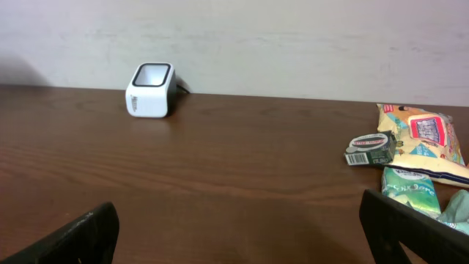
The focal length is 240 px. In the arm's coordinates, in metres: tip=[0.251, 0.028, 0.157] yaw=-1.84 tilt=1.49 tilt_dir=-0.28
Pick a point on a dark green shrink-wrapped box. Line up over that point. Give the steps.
Dark green shrink-wrapped box: pixel (370, 149)
Spot straight below the gripper: below the image
Gap right in the image ≈ 0.203 m
Gap up in the image ≈ 0.224 m
Image right, in the arm's axes = (cos(yaw), sin(yaw)) = (cos(-1.84), sin(-1.84)) = (-0.266, -0.964)
Image up, in the arm's axes = (-sin(yaw), cos(yaw)) = (0.964, -0.266)
Move = gap right × image right + gap up × image up = 0.203 × (-0.266, -0.964) + 0.224 × (0.964, -0.266) = (0.162, -0.255) m
New position = tip + move = (0.251, 0.028) + (0.162, -0.255) = (0.413, -0.227) m
Length of the move = √(0.162² + (-0.255)²) = 0.302 m
Lined up before moving (within 0.02 m)? 0.302 ≥ 0.02, so no
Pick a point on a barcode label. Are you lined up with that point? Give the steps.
Barcode label: pixel (355, 158)
Spot straight below the gripper: below the image
Gap right in the image ≈ 0.191 m
Gap up in the image ≈ 0.232 m
Image right, in the arm's axes = (cos(yaw), sin(yaw)) = (cos(-1.84), sin(-1.84)) = (-0.266, -0.964)
Image up, in the arm's axes = (-sin(yaw), cos(yaw)) = (0.964, -0.266)
Move = gap right × image right + gap up × image up = 0.191 × (-0.266, -0.964) + 0.232 × (0.964, -0.266) = (0.173, -0.246) m
New position = tip + move = (0.251, 0.028) + (0.173, -0.246) = (0.424, -0.218) m
Length of the move = √(0.173² + (-0.246)²) = 0.301 m
Lined up (within 0.02 m)? 0.301 ≥ 0.02, so no
